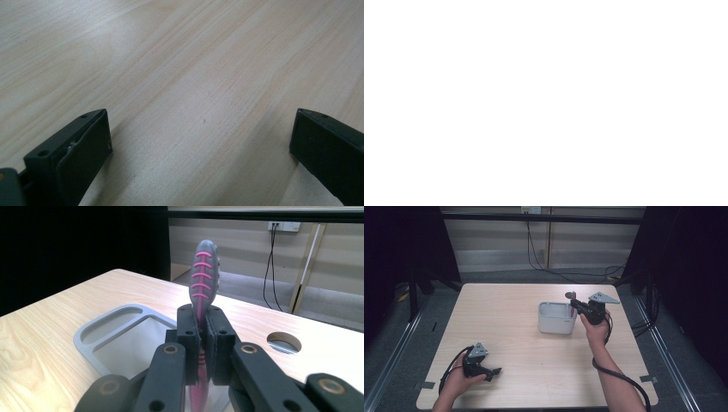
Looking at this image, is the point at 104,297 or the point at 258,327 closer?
the point at 258,327

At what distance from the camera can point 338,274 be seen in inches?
44.41

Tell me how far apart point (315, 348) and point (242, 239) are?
1.229m

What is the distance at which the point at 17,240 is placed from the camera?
1.022m

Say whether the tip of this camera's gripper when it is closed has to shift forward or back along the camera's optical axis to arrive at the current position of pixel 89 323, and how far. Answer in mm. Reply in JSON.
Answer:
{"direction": "forward", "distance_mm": 78}

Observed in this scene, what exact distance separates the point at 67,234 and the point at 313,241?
60.50 inches

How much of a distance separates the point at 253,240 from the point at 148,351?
132.0 cm

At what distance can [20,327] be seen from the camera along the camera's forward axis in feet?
1.298

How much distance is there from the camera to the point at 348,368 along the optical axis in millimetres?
249

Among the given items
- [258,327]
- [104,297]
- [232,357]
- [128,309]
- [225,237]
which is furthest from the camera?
[225,237]

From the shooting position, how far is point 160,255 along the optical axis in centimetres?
148.4

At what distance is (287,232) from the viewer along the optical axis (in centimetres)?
116.2

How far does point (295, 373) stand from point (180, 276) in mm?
1924

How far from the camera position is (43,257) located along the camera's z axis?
1.137m

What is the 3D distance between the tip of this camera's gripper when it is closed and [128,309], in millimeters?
120

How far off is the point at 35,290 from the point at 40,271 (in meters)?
0.122

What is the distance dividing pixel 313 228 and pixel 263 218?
441 mm

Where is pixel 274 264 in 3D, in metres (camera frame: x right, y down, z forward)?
(0.654, -0.316, 1.311)

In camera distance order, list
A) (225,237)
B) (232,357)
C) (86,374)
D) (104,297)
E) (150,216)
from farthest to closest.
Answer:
(225,237), (150,216), (104,297), (86,374), (232,357)

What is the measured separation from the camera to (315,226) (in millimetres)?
1063

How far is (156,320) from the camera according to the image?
19.6 cm

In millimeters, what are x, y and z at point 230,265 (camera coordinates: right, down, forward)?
(396, -349, 1512)

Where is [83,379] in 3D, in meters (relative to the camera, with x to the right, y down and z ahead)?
(-0.143, 0.104, 0.270)

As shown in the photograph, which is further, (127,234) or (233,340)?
(127,234)

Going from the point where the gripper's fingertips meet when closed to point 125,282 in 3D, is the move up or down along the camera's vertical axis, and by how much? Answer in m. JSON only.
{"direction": "up", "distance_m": 0.082}

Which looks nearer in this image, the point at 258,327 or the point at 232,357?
the point at 232,357

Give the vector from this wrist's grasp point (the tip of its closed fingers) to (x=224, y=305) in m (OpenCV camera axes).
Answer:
(0.084, -0.014, 0.291)
